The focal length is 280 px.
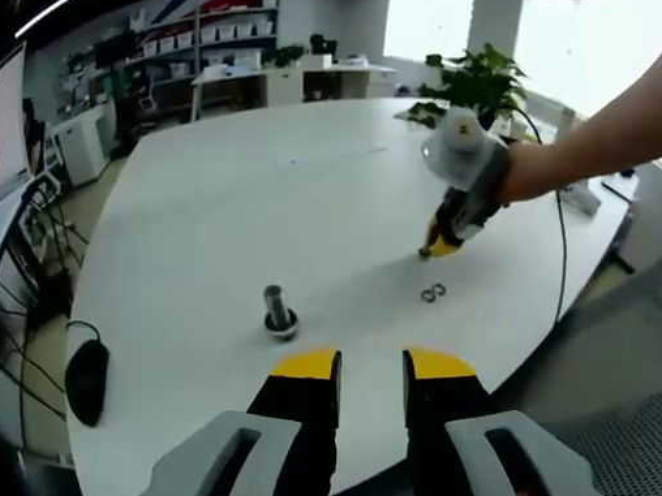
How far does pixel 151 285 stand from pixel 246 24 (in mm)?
5211

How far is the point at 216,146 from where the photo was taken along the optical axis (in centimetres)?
70.7

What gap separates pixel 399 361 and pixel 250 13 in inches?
214.87

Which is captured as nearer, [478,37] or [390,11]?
[478,37]

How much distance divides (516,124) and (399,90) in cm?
288.1

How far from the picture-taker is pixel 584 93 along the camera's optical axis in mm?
1340

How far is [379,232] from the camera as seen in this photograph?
423 millimetres

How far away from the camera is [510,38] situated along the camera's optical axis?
170.5cm

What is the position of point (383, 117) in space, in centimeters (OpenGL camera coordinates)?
(18.8, 48.5, -93.4)

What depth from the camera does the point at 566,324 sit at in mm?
266

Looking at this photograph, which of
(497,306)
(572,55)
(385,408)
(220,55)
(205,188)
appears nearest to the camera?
(385,408)

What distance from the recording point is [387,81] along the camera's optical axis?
2867 millimetres

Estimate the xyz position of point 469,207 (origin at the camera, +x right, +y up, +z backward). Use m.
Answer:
(0.155, 0.044, -0.279)

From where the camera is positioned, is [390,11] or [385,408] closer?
[385,408]

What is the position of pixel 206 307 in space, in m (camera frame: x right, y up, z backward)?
(-0.156, -0.075, -0.314)

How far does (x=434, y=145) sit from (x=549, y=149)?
0.124 metres

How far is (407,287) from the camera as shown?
34.2 centimetres

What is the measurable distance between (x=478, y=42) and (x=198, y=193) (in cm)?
318.2

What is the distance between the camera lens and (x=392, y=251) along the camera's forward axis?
39.1cm

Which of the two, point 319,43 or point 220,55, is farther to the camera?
point 220,55

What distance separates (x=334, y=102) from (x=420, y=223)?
0.917 metres

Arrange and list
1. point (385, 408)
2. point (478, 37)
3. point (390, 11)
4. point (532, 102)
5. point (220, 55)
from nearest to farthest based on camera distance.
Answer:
point (385, 408) → point (532, 102) → point (478, 37) → point (390, 11) → point (220, 55)

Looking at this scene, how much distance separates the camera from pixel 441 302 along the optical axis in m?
0.320
